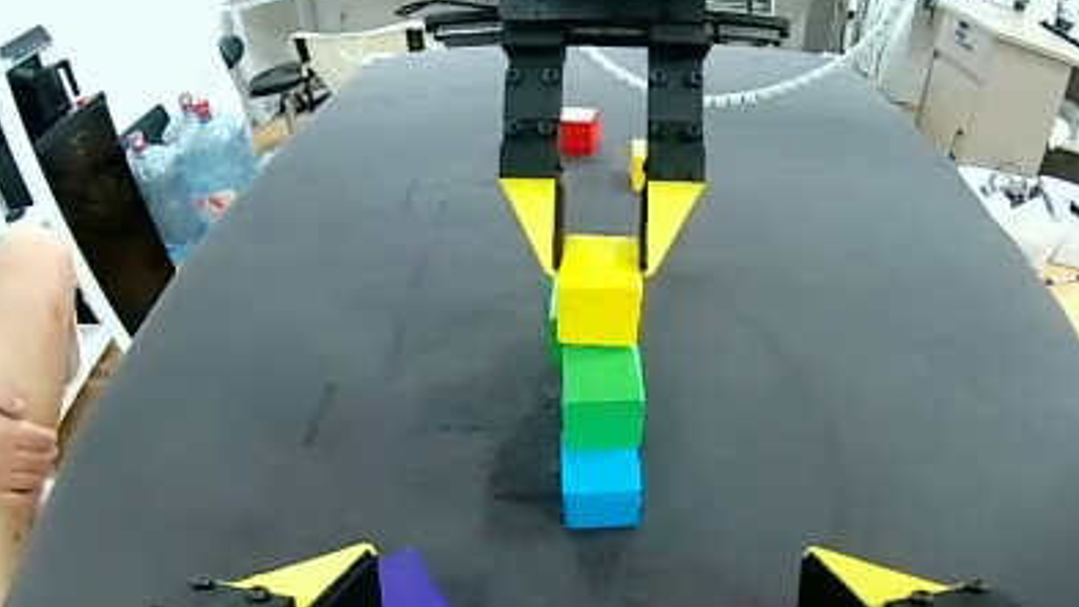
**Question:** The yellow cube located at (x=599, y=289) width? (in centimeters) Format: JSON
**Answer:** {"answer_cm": 3.1}

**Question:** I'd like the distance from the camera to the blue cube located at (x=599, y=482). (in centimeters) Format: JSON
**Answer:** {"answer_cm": 21.7}

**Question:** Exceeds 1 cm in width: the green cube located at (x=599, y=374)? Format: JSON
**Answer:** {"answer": true}

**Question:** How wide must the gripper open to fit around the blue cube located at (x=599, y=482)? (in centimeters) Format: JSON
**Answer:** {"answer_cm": 2.9}

